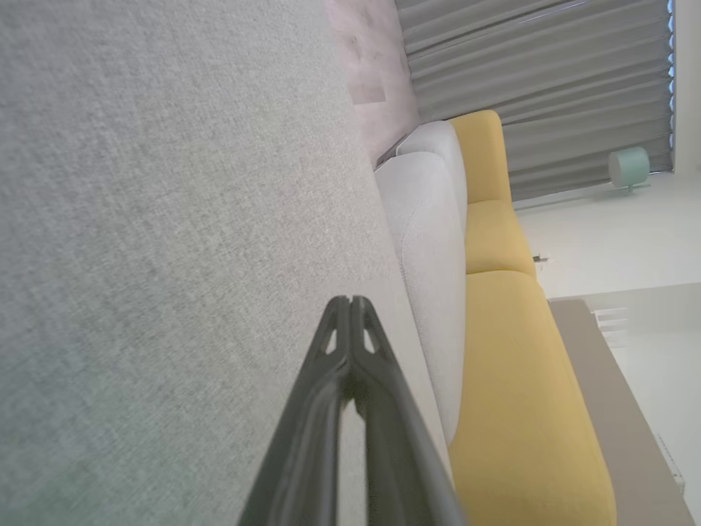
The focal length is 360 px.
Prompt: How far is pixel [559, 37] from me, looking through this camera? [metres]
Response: I'd estimate 2.917 m.

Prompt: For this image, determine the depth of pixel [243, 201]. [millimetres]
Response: The camera is 169 mm from pixel [243, 201].

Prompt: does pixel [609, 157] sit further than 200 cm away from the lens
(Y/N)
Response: Y

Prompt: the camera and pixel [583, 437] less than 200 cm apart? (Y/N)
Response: Y

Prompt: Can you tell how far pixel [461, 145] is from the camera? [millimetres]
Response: About 2660 mm.

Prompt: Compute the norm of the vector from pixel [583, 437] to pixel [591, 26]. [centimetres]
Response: Best guess: 333.2 cm.

